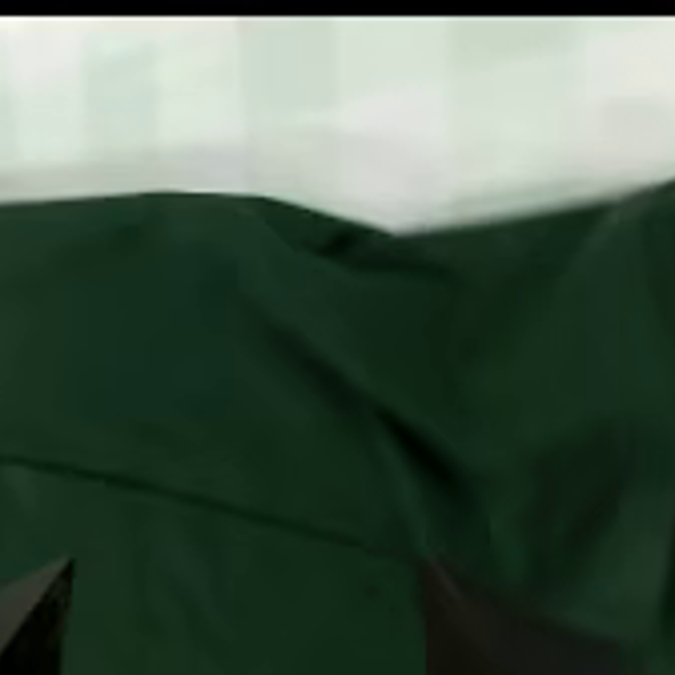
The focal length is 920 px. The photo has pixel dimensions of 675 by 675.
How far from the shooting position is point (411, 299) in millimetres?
303

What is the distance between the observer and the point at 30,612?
0.511 ft

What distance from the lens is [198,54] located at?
348mm

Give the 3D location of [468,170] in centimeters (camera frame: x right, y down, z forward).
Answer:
(4.0, -5.2, 30.0)

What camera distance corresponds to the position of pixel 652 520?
10.79 inches

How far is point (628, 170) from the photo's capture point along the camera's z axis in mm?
277

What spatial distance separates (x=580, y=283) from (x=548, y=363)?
0.03 metres

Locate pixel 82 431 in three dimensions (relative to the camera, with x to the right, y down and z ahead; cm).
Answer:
(-9.4, 3.5, 33.2)

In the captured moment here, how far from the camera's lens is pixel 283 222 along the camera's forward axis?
32.3 cm

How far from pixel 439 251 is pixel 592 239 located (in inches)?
1.84

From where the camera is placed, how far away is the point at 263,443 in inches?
12.15

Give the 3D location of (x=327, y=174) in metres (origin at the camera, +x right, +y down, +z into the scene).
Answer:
(-0.004, -0.056, 0.324)

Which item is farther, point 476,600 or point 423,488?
point 423,488

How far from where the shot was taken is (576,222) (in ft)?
0.93

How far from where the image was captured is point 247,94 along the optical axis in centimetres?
33.9

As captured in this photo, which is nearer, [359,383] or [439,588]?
[439,588]

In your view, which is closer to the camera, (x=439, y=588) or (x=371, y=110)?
(x=439, y=588)

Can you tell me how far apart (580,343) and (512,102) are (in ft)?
0.25

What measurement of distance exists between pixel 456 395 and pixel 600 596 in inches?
2.88

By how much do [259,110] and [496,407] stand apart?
13.7cm

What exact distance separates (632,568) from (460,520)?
0.05 m
